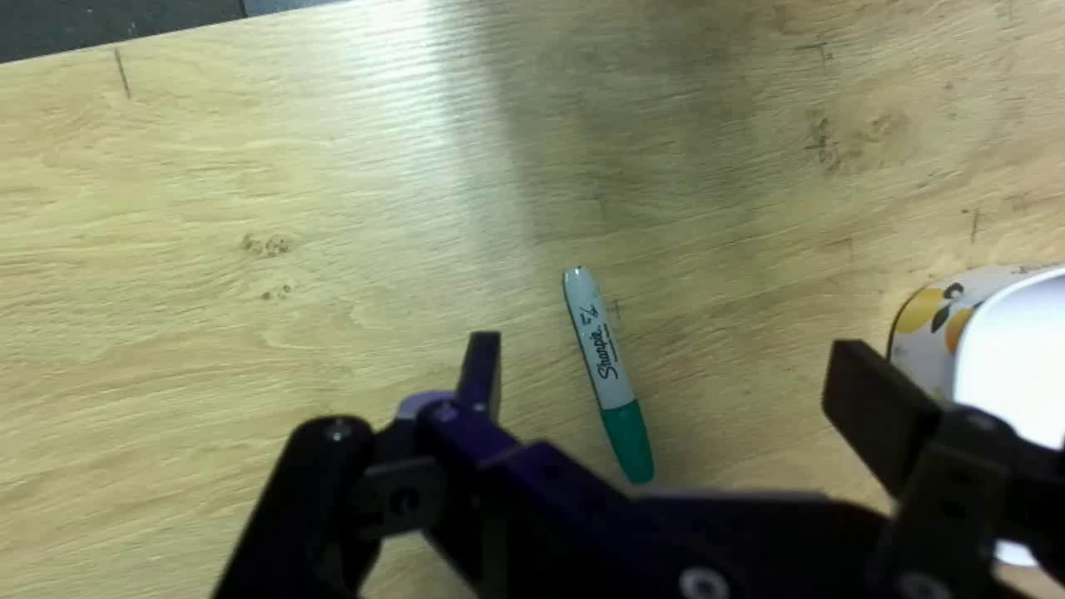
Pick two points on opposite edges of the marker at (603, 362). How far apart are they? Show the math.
Actual span ≈ 13.8 cm
Opposite edges: (573, 268), (643, 482)
Span in pixels = √((643 - 573)² + (482 - 268)²) = 225 px
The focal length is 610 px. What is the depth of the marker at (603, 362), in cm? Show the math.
Depth = focal length × actual span / span in pixels = 610 × 13.8 / 225 = 37.4 cm
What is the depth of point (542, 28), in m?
0.339
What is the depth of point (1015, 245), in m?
0.394
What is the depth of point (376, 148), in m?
0.334
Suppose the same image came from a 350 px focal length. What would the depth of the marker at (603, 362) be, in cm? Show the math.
Depth = focal length × actual span / span in pixels = 350 × 13.8 / 225 = 21.5 cm
